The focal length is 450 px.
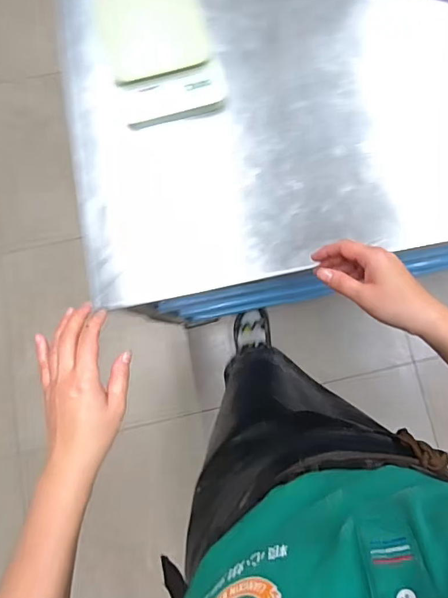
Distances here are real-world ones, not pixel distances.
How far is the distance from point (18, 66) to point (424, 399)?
6.332 feet

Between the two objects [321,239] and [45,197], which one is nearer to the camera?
[321,239]

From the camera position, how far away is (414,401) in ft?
4.63

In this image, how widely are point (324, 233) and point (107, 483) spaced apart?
1.06m

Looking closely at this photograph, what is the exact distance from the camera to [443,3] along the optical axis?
0.61 metres

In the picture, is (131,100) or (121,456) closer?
(131,100)

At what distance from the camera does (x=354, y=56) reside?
0.62 metres

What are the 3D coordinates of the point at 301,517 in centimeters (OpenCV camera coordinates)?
(5.1, 13.8, 30.5)

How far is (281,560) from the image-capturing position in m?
0.26

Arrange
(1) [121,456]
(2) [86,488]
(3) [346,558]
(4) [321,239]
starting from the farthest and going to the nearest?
(1) [121,456] > (4) [321,239] > (2) [86,488] > (3) [346,558]

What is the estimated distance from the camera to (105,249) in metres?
0.58

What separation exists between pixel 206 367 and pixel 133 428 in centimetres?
27.0

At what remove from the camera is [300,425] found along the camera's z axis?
59.4 centimetres

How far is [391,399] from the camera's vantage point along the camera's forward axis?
4.782 ft

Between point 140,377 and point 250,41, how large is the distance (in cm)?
105.4

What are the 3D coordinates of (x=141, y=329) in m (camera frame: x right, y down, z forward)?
(-0.247, 0.083, 1.418)

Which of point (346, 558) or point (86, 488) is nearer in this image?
point (346, 558)

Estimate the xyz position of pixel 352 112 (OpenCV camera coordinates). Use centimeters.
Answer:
(18.4, -26.8, 59.6)

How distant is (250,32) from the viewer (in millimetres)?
601

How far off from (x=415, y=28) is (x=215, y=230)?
44.6 centimetres

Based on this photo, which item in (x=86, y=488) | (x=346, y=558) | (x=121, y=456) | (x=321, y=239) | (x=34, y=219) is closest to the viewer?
(x=346, y=558)

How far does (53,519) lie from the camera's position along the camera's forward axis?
1.379ft

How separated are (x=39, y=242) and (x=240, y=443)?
3.916 ft
